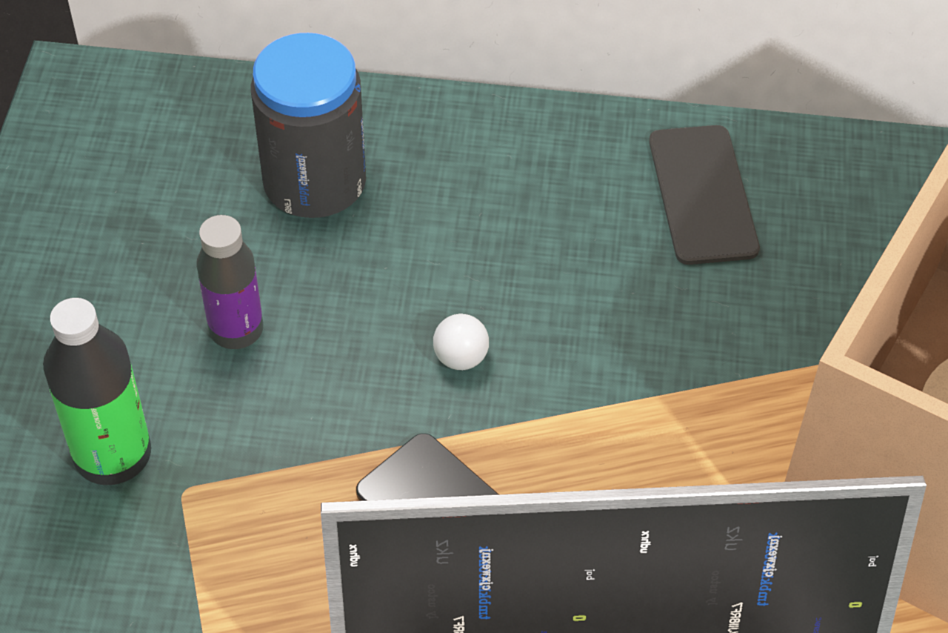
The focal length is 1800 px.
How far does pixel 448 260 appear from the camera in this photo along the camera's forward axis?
1.450 metres

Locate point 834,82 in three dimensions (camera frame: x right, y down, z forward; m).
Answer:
(0.336, -0.218, 1.678)

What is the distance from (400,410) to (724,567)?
343 mm

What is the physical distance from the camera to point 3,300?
142.2cm

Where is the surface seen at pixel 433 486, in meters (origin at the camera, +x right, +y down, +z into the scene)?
(-0.030, 0.124, 1.316)

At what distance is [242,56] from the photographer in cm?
174.6

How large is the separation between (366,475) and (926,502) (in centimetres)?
40.2

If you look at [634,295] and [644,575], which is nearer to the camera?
[644,575]

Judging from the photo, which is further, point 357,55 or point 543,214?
point 357,55

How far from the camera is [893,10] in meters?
1.597

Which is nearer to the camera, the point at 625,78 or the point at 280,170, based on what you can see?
the point at 280,170

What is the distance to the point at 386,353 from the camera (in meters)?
1.396

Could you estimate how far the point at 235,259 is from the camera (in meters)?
1.321

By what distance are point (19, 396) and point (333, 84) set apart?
0.337m

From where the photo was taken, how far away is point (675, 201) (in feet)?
4.847

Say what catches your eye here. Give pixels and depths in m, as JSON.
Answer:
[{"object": "jar", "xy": [309, 124], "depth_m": 1.377}, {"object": "bottle", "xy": [95, 396], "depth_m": 1.231}]

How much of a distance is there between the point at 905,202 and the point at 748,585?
490mm

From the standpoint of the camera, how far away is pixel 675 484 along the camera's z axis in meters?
1.329
